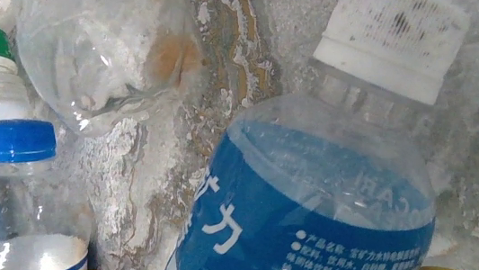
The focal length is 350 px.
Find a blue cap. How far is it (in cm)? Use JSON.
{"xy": [11, 140], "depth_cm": 16.2}
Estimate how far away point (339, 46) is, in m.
0.111
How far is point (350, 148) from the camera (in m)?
0.093
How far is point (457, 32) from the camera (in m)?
0.104
